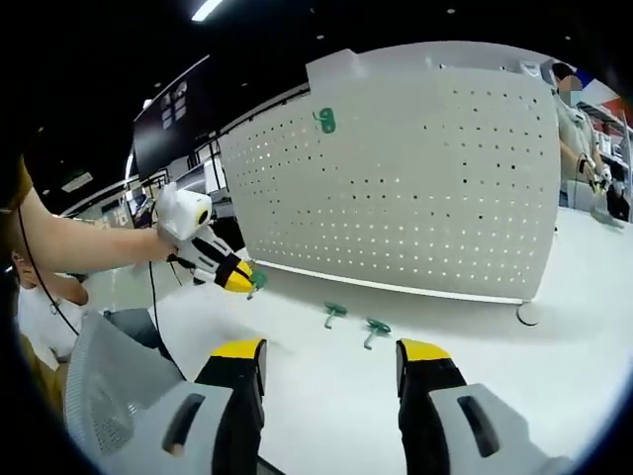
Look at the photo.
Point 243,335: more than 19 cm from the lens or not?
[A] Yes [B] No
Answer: A
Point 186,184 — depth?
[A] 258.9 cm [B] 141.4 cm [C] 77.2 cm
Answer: C
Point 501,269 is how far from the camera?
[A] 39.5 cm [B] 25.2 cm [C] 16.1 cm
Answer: B
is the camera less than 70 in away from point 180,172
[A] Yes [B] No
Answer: B
